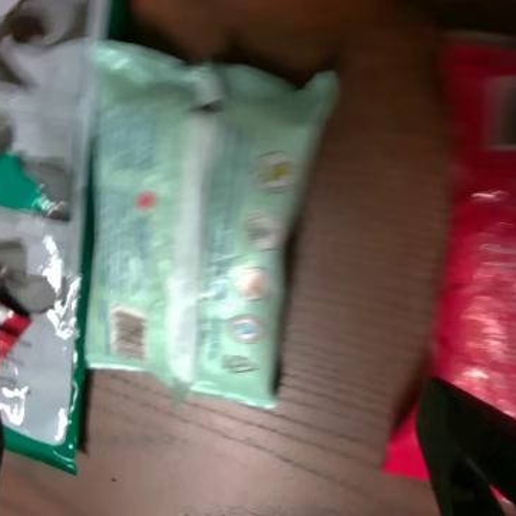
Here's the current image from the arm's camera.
Query: After going 20 cm forward, am I still short of the green packet at <209, 128>? (yes/no)
Result: No
Query: Distance and direction, both horizontal and vertical, from the gripper's aim to the green packet at <209, 128>? Give it in cm.
Result: Right 0.3 cm, up 4.6 cm
